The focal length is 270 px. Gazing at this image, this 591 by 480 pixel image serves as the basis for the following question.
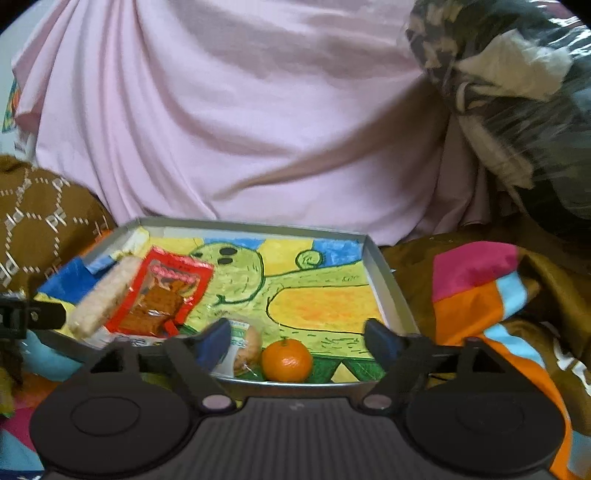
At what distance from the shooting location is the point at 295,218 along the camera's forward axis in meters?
0.375

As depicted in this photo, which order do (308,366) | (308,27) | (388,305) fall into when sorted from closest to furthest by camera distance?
(308,366)
(388,305)
(308,27)

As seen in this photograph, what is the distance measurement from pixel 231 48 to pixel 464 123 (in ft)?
1.187

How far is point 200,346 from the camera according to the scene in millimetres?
99

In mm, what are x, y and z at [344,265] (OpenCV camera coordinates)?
(60, 11, 347)

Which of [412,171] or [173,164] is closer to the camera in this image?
[173,164]

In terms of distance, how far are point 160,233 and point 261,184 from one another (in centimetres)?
16.9

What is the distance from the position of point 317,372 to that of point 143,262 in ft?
0.695

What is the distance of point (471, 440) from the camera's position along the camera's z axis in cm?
3.7

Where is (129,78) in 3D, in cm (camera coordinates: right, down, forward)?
(-28.4, -30.3, 32.5)

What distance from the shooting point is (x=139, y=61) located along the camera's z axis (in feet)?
1.076

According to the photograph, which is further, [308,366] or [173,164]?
[173,164]

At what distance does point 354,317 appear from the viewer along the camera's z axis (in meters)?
0.260

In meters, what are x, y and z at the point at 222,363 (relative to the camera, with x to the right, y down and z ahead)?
(-0.051, 0.071, 0.171)

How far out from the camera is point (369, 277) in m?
0.326

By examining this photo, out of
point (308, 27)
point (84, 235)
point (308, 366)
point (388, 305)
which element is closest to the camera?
point (308, 366)

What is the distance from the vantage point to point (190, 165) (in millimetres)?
362

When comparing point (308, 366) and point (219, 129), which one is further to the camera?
point (219, 129)

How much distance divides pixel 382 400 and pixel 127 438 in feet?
0.187

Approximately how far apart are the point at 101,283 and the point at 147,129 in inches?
10.04

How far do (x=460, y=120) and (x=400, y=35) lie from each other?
20.7 centimetres

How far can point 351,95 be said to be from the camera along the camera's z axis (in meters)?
0.360

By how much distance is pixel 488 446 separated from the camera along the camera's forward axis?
3.4 centimetres
